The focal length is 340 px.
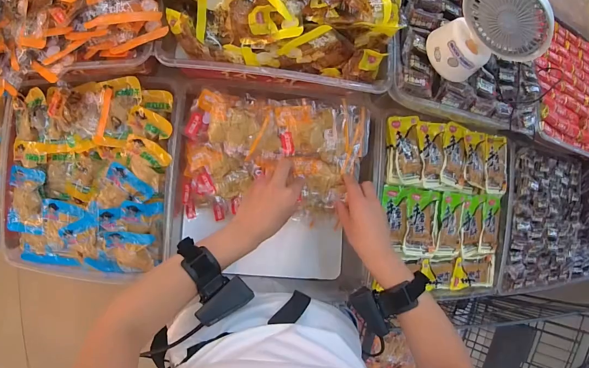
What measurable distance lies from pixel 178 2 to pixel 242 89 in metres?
0.156

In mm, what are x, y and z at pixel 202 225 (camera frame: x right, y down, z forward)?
(-146, 66, 519)

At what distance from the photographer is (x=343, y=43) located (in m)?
0.367

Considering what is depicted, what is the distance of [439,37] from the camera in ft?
1.197

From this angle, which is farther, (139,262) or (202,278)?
(139,262)

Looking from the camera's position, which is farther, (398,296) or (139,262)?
(139,262)

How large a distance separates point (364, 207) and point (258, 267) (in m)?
0.208

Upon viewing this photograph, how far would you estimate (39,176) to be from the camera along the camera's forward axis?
40.6cm

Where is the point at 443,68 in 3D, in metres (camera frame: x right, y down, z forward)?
(0.189, -0.142, 0.373)

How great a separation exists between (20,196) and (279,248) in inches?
17.44

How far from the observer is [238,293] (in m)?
0.373

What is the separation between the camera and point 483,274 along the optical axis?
1.847 feet

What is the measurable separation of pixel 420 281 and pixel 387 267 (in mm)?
48

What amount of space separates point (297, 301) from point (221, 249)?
0.391 ft

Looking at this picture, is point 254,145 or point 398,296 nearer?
point 398,296

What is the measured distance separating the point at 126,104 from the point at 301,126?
0.254 metres

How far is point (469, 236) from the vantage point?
0.541 metres

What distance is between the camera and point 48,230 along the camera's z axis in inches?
16.29

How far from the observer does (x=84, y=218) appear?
1.398ft

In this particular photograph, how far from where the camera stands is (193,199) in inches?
20.03

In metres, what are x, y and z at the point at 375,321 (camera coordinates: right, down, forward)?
(0.110, 0.181, 0.412)
